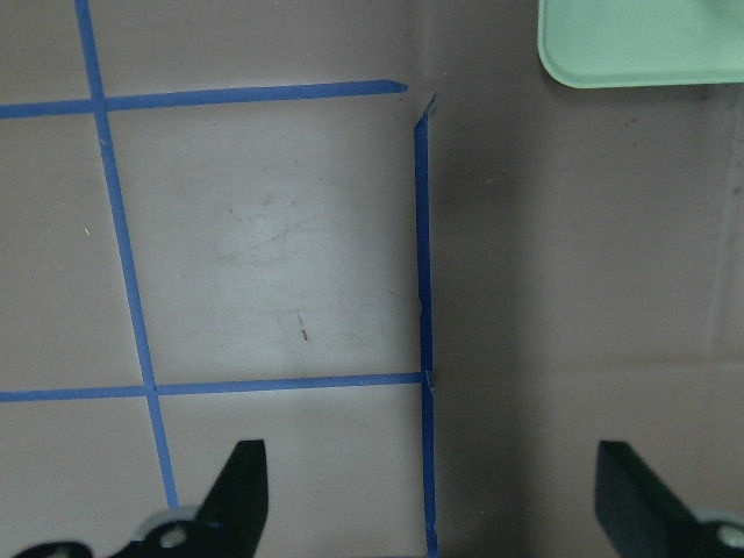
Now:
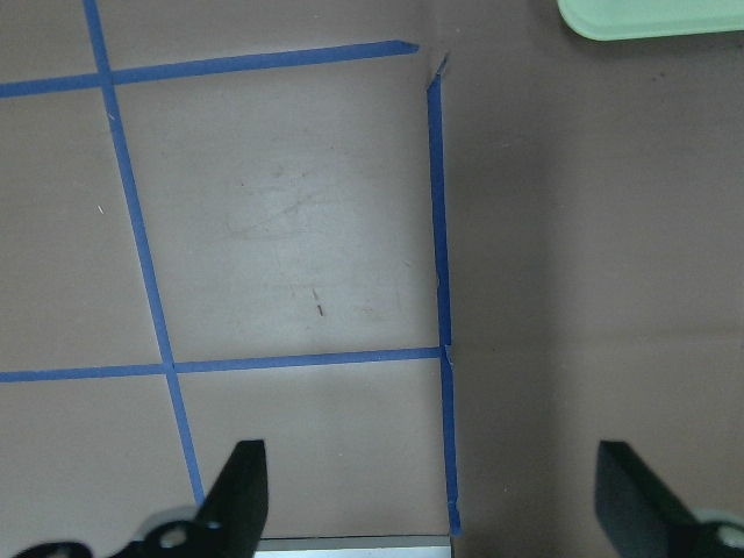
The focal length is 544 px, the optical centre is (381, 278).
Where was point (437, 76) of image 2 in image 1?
[425, 114]
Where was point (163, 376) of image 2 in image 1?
[144, 398]
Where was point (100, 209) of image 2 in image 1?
[87, 232]
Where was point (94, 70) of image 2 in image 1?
[88, 96]
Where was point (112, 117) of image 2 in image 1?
[103, 142]
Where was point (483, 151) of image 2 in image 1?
[466, 186]
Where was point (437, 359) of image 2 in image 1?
[418, 384]
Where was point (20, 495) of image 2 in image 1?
out of view
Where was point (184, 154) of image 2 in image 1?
[174, 180]
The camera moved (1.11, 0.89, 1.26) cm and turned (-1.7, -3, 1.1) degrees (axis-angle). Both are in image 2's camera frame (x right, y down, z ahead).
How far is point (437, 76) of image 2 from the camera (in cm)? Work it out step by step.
In image 1: (425, 114)
Lens distortion: small
Corrected for the turn = (425, 114) rotated by (1.7, 3, -1.1) degrees = (451, 94)
Disparity in y = 94 − 76 = 18 px
Pixels from centre = 94 − 278 = -184 px
Depth = (focal length × move down − pixels from centre × move ahead) ÷ disparity = (544 × 0.89 − (-184) × 1.26) ÷ 18 = (484.16 − (-231.84)) ÷ 18 = 716 ÷ 18 = 39.8 cm
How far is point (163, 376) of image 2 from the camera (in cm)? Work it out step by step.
In image 1: (144, 398)
Lens distortion: small
Corrected for the turn = (144, 398) rotated by (1.7, 3, -1.1) degrees = (181, 383)
Disparity in x = 181 − 163 = 18 px
Pixels from centre = 181 − 381 = -200 px
Depth = (focal length × move right − pixels from centre × move ahead) ÷ disparity = (544 × 1.11 − (-200) × 1.26) ÷ 18 = (603.84 − (-252)) ÷ 18 = 855.84 ÷ 18 = 47.5 cm
